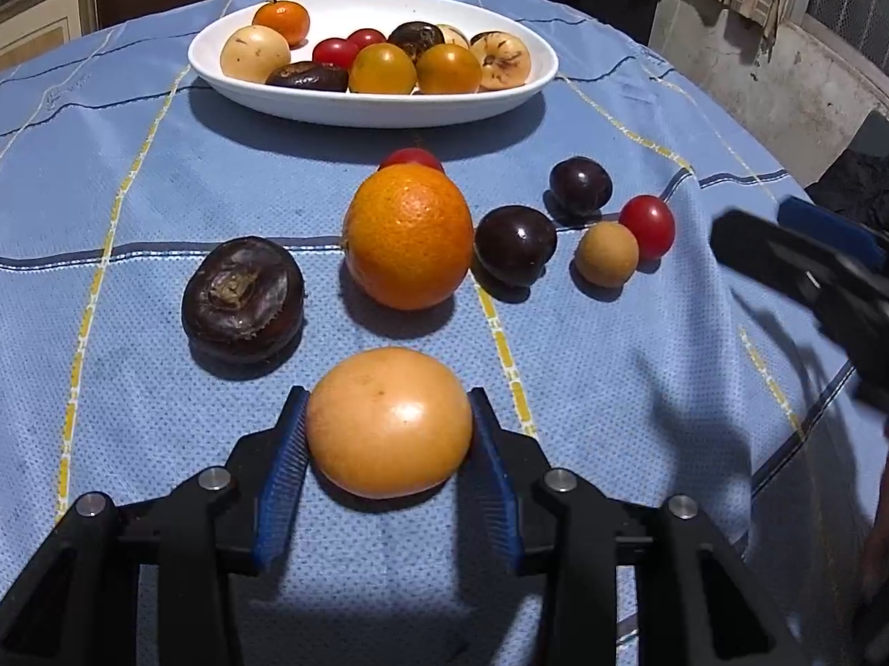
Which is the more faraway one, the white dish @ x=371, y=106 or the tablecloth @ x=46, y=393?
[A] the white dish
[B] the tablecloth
[A] the white dish
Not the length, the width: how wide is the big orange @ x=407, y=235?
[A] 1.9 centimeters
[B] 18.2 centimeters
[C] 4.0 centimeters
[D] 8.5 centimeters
[C] 4.0 centimeters
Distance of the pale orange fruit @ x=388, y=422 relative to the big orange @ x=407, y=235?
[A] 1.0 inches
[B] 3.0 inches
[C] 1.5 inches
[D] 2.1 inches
[D] 2.1 inches
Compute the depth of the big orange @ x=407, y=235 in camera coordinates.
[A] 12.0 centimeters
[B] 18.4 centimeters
[A] 12.0 centimeters
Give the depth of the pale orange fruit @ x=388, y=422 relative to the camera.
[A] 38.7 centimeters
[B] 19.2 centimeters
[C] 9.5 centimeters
[C] 9.5 centimeters
